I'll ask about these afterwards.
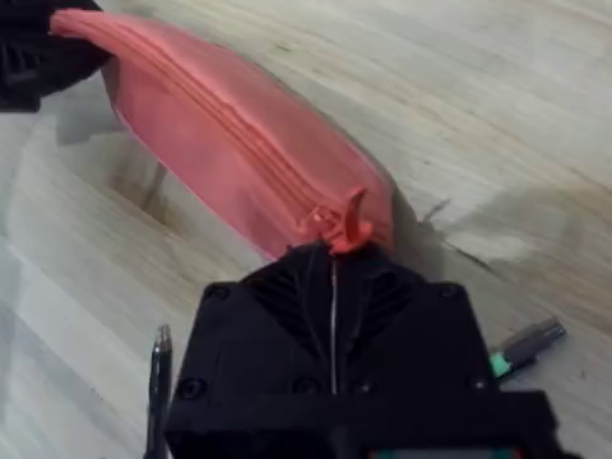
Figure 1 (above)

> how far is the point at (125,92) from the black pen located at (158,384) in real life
The distance from the black pen located at (158,384) to the point at (125,92) is 7.7 inches.
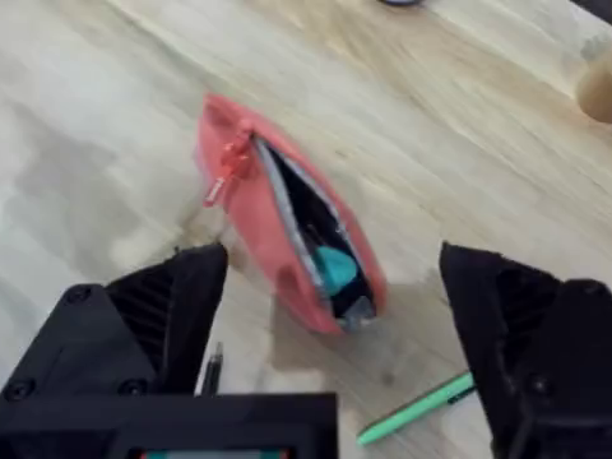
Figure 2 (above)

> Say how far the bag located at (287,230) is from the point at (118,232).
A straight line from the bag located at (287,230) to the point at (118,232) would be 7.6 inches long.
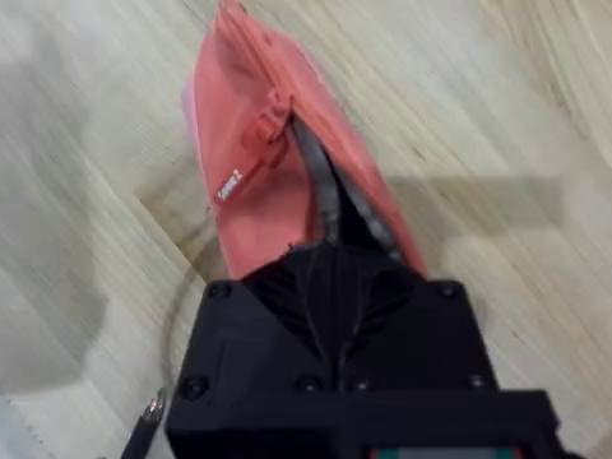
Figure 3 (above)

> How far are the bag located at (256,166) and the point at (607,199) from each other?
The distance separating the bag located at (256,166) and the point at (607,199) is roughly 8.1 inches.
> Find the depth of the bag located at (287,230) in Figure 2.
The bag located at (287,230) in Figure 2 is at a depth of 13.4 inches.
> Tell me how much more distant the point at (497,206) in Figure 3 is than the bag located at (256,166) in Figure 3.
The additional distance from the camera to the point at (497,206) in Figure 3, beyond the bag located at (256,166) in Figure 3, is 2.3 inches.
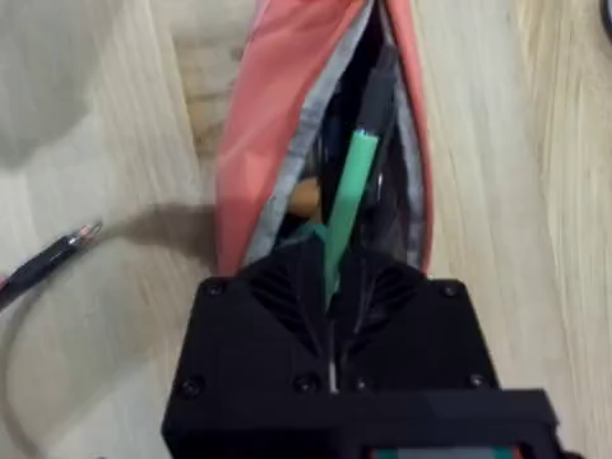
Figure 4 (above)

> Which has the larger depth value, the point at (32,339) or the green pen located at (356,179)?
Between the point at (32,339) and the green pen located at (356,179), the one lying at greater depth is the point at (32,339).
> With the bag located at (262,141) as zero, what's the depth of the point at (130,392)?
The distance from the camera to the point at (130,392) exceeds that to the bag located at (262,141) by 2.5 inches.
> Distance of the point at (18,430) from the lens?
The camera sees the point at (18,430) at a depth of 10.5 inches.
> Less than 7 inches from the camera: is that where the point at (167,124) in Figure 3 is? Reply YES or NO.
NO.
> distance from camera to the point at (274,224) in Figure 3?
Measured from the camera, the point at (274,224) in Figure 3 is 8.7 inches away.
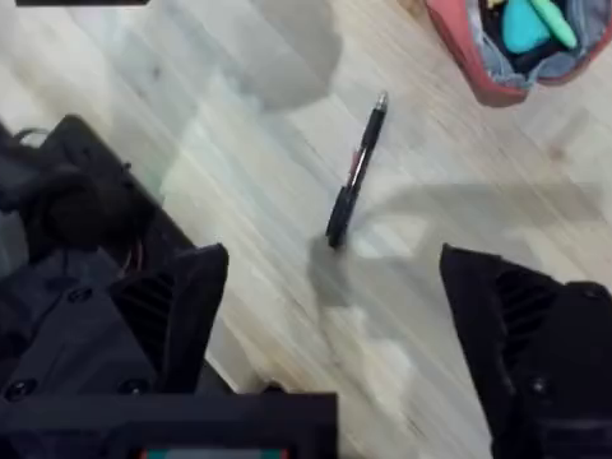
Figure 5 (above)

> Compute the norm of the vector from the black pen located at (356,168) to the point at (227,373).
Going straight from the black pen located at (356,168) to the point at (227,373) covers 9.4 inches.
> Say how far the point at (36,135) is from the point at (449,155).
In the real scene, the point at (36,135) and the point at (449,155) are separated by 16.4 inches, point to point.
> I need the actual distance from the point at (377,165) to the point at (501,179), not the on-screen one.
Going straight from the point at (377,165) to the point at (501,179) covers 4.2 inches.
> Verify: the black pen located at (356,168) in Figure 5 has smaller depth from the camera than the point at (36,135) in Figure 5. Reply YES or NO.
YES.
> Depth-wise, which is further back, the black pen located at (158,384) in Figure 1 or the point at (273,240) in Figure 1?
Between the black pen located at (158,384) in Figure 1 and the point at (273,240) in Figure 1, the greater distance from the camera belongs to the black pen located at (158,384) in Figure 1.
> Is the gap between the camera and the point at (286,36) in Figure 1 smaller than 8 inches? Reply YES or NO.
NO.
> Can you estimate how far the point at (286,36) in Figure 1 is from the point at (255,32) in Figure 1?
Taking depth into account, the point at (255,32) in Figure 1 and the point at (286,36) in Figure 1 are 0.9 inches apart.
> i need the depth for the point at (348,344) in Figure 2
From the lens, the point at (348,344) in Figure 2 is about 16.2 inches away.
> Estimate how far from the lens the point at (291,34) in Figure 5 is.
The camera sees the point at (291,34) in Figure 5 at a depth of 16.5 inches.
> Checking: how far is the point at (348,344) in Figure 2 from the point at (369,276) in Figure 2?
Going straight from the point at (348,344) in Figure 2 to the point at (369,276) in Figure 2 covers 3.7 inches.
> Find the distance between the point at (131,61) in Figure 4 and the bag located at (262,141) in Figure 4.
A straight line from the point at (131,61) in Figure 4 to the bag located at (262,141) in Figure 4 would be 4.5 inches long.
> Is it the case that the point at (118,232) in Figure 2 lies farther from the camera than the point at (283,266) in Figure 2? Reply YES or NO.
YES.
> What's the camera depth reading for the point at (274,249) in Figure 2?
From the lens, the point at (274,249) in Figure 2 is about 14.5 inches away.
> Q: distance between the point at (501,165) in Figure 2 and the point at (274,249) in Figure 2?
The point at (501,165) in Figure 2 and the point at (274,249) in Figure 2 are 8.9 inches apart.
